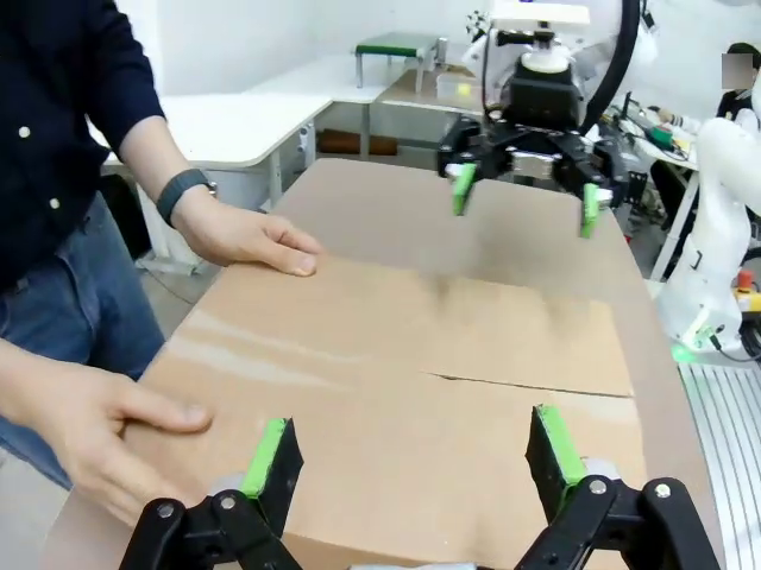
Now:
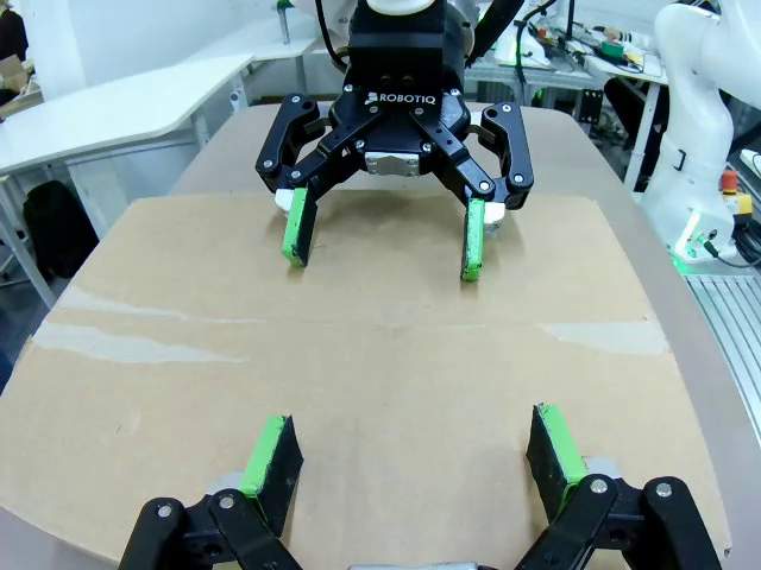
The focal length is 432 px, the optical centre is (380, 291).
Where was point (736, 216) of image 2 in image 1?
[745, 313]
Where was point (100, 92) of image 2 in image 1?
[181, 106]
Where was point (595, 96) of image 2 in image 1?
[639, 179]
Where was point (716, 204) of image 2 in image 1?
[726, 303]
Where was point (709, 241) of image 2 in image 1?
[715, 335]
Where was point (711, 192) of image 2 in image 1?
[723, 293]
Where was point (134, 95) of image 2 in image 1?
[217, 119]
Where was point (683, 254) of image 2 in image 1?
[689, 344]
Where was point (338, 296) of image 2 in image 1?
[416, 352]
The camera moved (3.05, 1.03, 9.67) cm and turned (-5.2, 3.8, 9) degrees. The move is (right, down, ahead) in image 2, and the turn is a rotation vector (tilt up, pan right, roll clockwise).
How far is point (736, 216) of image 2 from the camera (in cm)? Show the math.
Match in image 1: (745, 313)
Lens distortion: too large to triangulate
Depth ≈ 60.8 cm
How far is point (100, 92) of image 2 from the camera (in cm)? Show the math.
Match in image 1: (181, 106)
Lens distortion: too large to triangulate
Depth ≈ 100.7 cm
